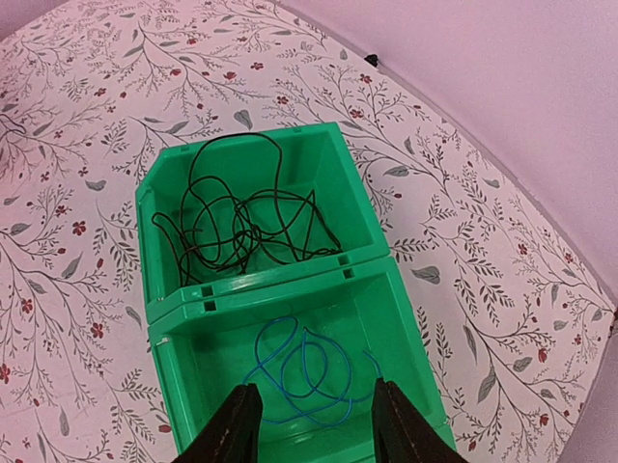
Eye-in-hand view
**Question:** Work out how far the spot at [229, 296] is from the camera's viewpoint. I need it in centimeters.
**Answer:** approx. 19.1 centimeters

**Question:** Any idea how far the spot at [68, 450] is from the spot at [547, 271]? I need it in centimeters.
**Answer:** approx. 53.9 centimeters

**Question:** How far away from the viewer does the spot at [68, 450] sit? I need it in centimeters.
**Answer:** approx. 18.5 centimeters

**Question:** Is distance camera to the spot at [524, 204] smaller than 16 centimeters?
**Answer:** no

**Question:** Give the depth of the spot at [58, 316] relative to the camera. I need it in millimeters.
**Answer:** approx. 232 millimeters

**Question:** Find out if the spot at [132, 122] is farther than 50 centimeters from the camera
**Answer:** no

